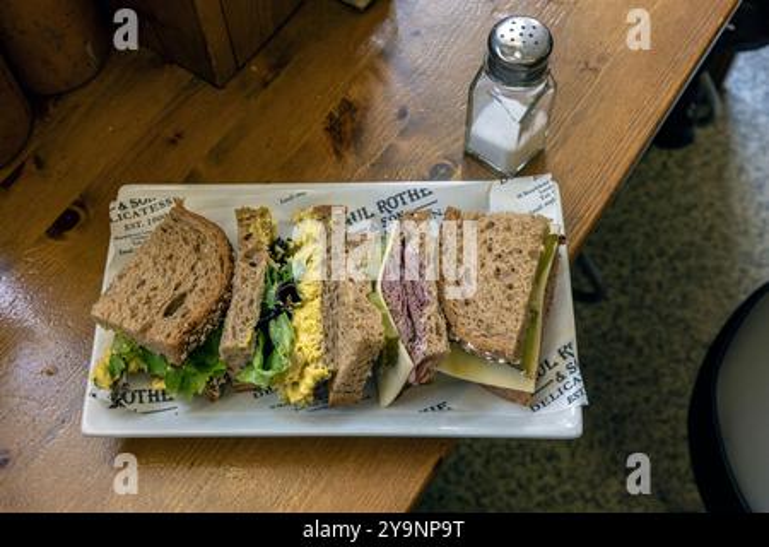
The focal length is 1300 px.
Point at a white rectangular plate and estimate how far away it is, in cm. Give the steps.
Location: (366, 416)
Edges: (96, 334), (571, 330)
Size in pixels = √((571 - 96)² + (334 - 330)²) = 475 px
True size ≈ 29.0 cm
Depth = focal length · true size / size in pixels = 1300 · 29.0 / 475 = 79.4 cm
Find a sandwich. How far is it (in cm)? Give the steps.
Location: (299, 311)
Edges: (265, 209), (316, 399)
Size in pixels = √((316 - 265)² + (399 - 209)²) = 197 px
True size ≈ 11.9 cm
Depth = focal length · true size / size in pixels = 1300 · 11.9 / 197 = 78.5 cm
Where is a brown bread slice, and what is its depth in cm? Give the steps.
Location: (422, 303)
Edges: (414, 212), (428, 382)
Size in pixels = √((428 - 414)² + (382 - 212)²) = 171 px
True size ≈ 10.2 cm
Depth = focal length · true size / size in pixels = 1300 · 10.2 / 171 = 77.5 cm
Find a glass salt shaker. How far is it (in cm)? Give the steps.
Location: (511, 96)
Edges: (498, 171), (525, 17)
Size in pixels = √((525 - 498)² + (171 - 17)²) = 156 px
True size ≈ 10.2 cm
Depth = focal length · true size / size in pixels = 1300 · 10.2 / 156 = 85.0 cm
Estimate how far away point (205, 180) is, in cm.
88.3
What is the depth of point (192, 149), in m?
0.893
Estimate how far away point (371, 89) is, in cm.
91.1
